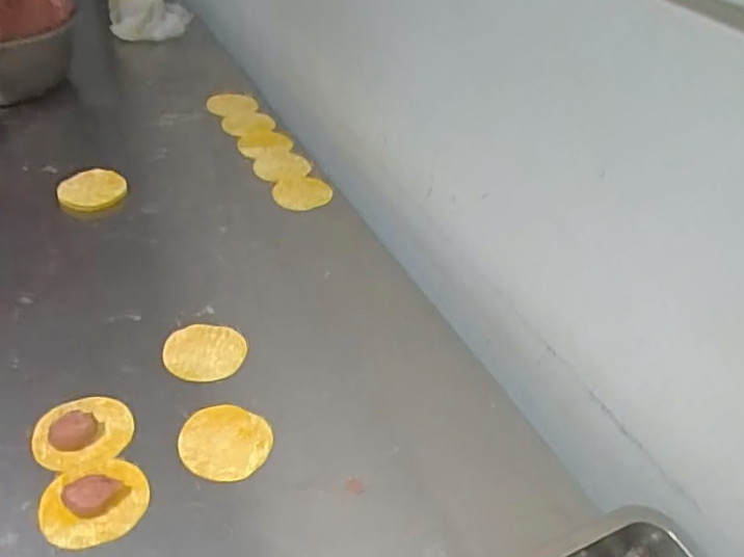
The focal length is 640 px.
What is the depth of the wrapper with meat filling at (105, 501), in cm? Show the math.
Edges: (38, 504), (148, 504)
Real span ≈ 9.4 cm
Span in the image = 148 − 38 = 110 px
Depth = focal length × real span ÷ span in the image = 640 × 9.4 ÷ 110 = 54.7 cm
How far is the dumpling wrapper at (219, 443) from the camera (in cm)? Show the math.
Edges: (177, 443), (273, 443)
Real span ≈ 9.1 cm
Span in the image = 273 − 177 = 96 px
Depth = focal length × real span ÷ span in the image = 640 × 9.1 ÷ 96 = 60.7 cm
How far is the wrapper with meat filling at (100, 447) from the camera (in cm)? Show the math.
Edges: (30, 446), (134, 418)
Real span ≈ 9.9 cm
Span in the image = √((134 − 30)² + (446 − 418)²) = 108 px
Depth = focal length × real span ÷ span in the image = 640 × 9.9 ÷ 108 = 58.7 cm
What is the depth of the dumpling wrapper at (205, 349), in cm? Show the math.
Edges: (161, 352), (248, 352)
Real span ≈ 9.3 cm
Span in the image = 248 − 161 = 87 px
Depth = focal length × real span ÷ span in the image = 640 × 9.3 ÷ 87 = 68.4 cm
